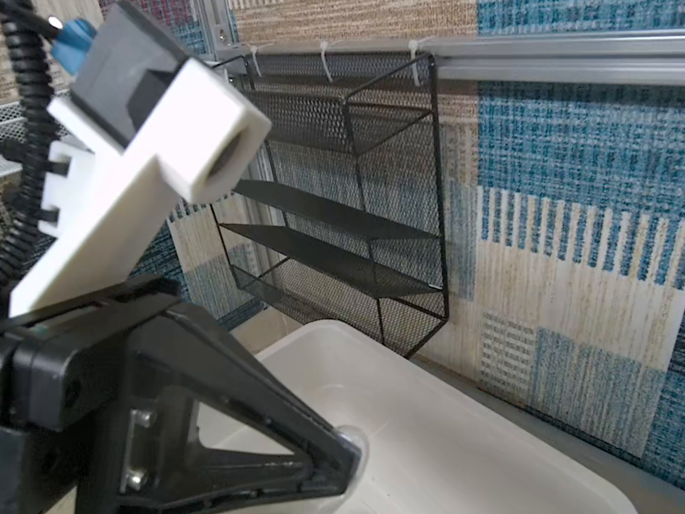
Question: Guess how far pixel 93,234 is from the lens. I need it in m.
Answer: Roughly 0.137 metres from the viewpoint.

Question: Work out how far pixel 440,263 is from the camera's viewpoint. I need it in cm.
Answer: Approximately 63.2 centimetres.

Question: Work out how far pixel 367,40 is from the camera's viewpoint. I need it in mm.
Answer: It's roughly 535 millimetres from the lens.

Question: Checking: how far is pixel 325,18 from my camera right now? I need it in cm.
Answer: I'd say 62.2 centimetres.

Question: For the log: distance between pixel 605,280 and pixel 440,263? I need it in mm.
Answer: That's roughly 191 millimetres.

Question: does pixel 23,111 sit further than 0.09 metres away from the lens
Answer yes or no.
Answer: Yes

